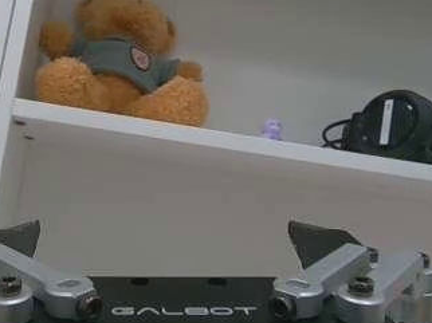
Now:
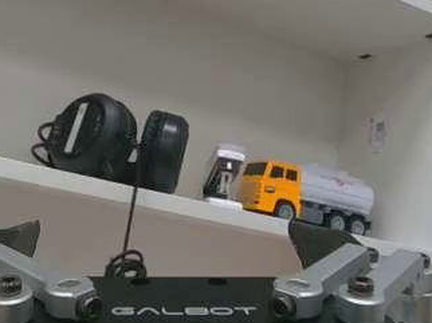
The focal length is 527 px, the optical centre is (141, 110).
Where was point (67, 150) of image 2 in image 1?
[383, 142]
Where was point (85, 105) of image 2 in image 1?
[390, 101]
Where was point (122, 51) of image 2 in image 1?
[373, 49]
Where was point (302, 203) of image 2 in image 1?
out of view
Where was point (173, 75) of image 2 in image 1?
[423, 66]
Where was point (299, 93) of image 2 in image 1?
out of view
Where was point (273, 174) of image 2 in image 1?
out of view
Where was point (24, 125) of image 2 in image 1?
[297, 125]
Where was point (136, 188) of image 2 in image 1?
out of view
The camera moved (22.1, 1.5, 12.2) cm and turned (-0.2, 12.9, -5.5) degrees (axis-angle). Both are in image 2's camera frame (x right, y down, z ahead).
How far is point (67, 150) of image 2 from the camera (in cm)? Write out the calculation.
In image 1: (383, 142)
Lens distortion: small
Without the rotation = (383, 142) rotated by (0.2, -12.9, 5.5) degrees = (247, 154)
Disparity in x = 247 - 67 = 180 px
Pixels from centre = 247 - 141 = 106 px
Depth = (focal length * move right - pixels from centre * move ahead) / disparity = (527 * 22.1 - 106 * 12.2) / 180 = (11646.7 - 1293.2) / 180 = 10353.5 / 180 = 57.5 cm
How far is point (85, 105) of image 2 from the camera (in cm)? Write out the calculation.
In image 1: (390, 101)
Lens distortion: small
Without the rotation = (390, 101) rotated by (0.2, -12.9, 5.5) degrees = (257, 117)
Disparity in x = 257 - 85 = 172 px
Pixels from centre = 257 - 141 = 116 px
Depth = (focal length * move right - pixels from centre * move ahead) / disparity = (527 * 22.1 - 116 * 12.2) / 172 = (11646.7 - 1415.2) / 172 = 10231.5 / 172 = 59.5 cm
